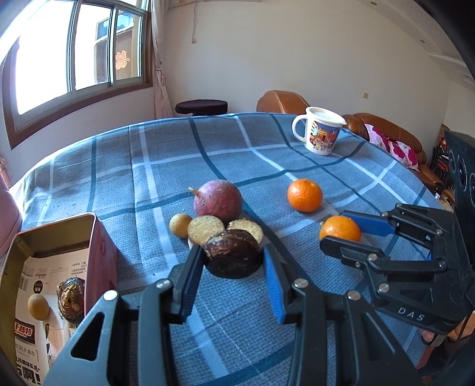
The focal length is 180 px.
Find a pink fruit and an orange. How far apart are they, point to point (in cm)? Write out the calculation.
Pink fruit: at (218, 197), depth ≈ 17.0 cm
Orange: at (304, 193), depth ≈ 20.7 cm
Gap across the image ≈ 10.0 cm
Depth gap = 20.7 − 17.0 = 3.7 cm
Straight-line distance = √(gap across the image² + depth gap²) = √(10.0² + 3.7²) = 10.7 cm
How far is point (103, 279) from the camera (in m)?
0.106
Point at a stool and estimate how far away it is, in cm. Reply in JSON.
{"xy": [200, 106], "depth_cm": 172.1}
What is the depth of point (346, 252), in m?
0.111
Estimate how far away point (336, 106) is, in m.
2.011
